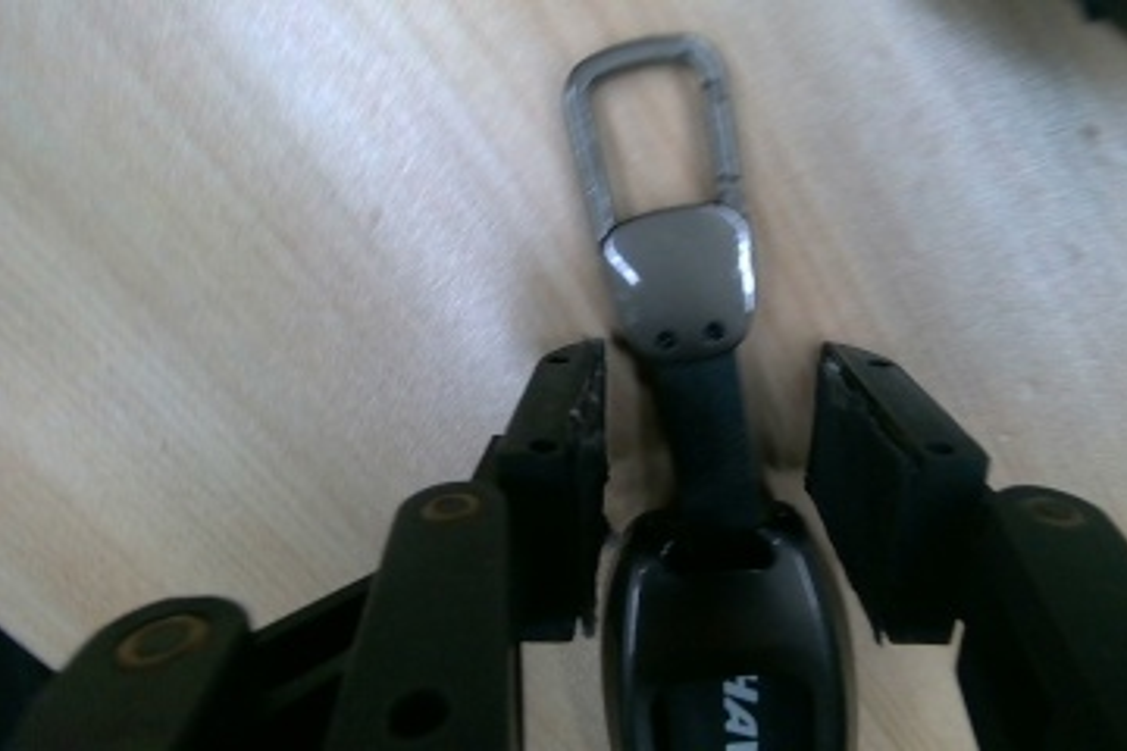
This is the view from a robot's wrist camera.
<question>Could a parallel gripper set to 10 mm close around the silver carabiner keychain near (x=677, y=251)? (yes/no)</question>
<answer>No</answer>
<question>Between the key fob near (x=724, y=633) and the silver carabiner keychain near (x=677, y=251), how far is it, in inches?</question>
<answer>About 1.9 in</answer>
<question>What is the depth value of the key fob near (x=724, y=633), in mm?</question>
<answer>About 85 mm</answer>
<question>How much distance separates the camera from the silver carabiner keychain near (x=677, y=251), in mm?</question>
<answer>About 83 mm</answer>
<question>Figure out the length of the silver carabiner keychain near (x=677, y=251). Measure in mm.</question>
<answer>About 44 mm</answer>
